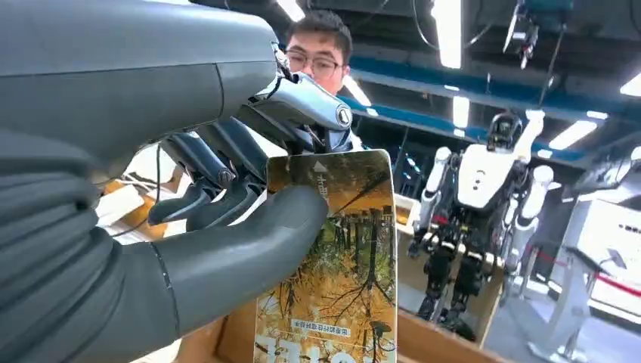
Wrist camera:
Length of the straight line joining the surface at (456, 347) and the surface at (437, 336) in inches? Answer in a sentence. It's about 0.5 inches.
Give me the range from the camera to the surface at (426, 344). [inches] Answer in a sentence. The camera is 8.5 inches from the surface at (426, 344).
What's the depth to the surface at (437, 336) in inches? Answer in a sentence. The camera is 8.5 inches from the surface at (437, 336).
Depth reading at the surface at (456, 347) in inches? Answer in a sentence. It's 8.3 inches away.
